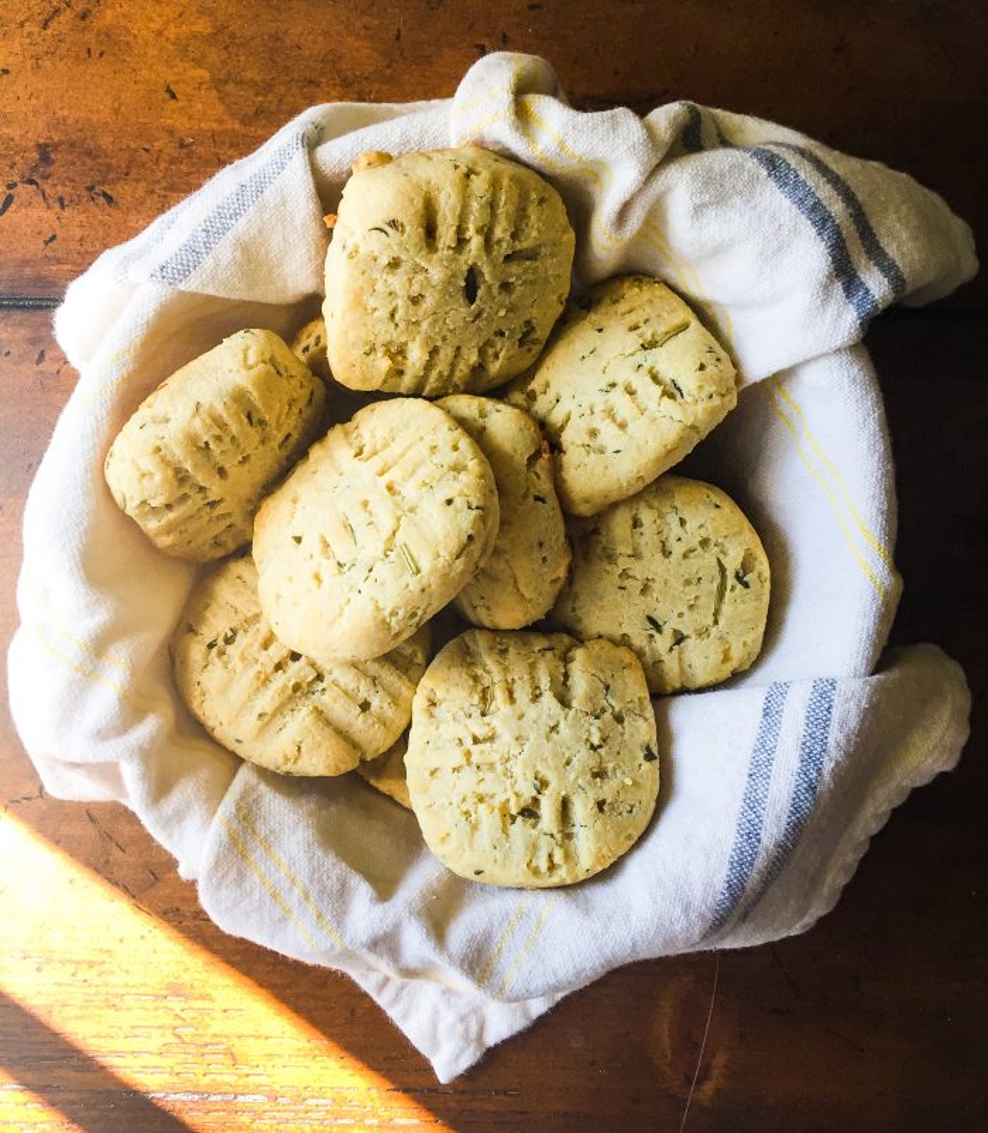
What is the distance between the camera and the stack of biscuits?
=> 0.369 metres
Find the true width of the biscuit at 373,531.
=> 0.068 metres
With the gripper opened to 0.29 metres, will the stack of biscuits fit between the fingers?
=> yes
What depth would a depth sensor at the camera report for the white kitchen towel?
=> 0.398 metres
